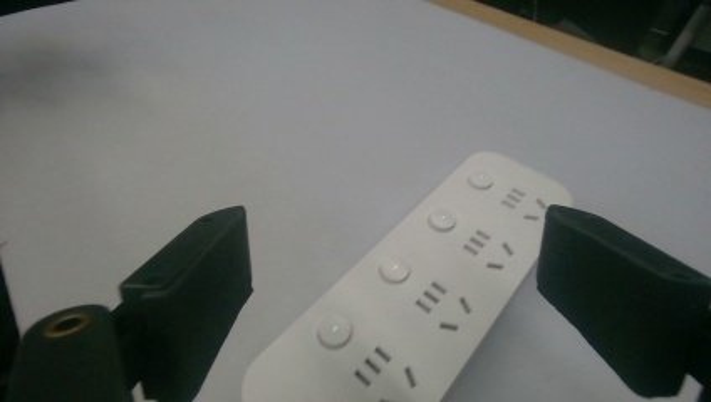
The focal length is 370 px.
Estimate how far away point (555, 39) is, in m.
0.45
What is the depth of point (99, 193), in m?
0.26
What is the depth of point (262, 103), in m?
0.33
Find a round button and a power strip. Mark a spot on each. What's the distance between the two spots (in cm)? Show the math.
Round button: at (334, 330), depth: about 15.7 cm
Power strip: at (381, 344), depth: about 15.5 cm
Gap across the image: about 2.1 cm
Depth gap = 15.7 - 15.5 = 0.2 cm
Straight-line distance = sqrt(gap across the image^2 + depth gap^2) = sqrt(2.1^2 + 0.2^2) = 2.1 cm
